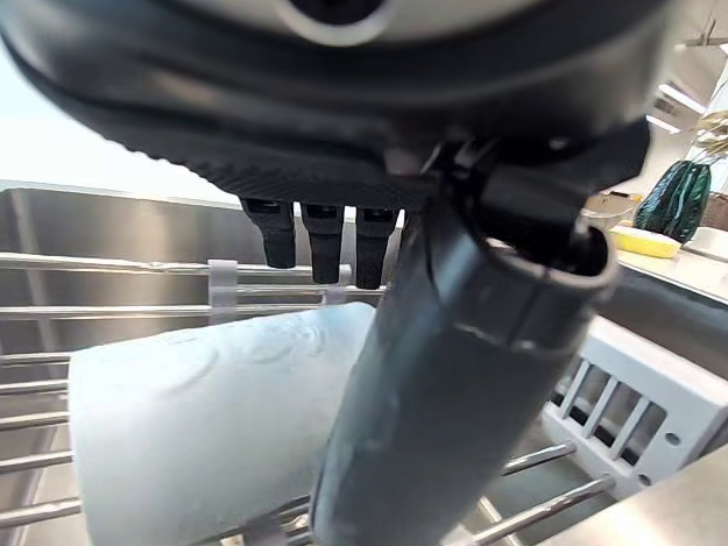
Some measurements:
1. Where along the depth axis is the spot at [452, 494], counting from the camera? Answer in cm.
6.8 cm.
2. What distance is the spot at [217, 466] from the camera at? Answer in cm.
10.6 cm.
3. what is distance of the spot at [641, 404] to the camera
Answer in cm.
19.5 cm.
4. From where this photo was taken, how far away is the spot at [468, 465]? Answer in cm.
6.3 cm.
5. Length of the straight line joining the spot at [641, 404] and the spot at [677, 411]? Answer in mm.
17 mm.
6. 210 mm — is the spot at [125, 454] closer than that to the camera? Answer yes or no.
Yes.
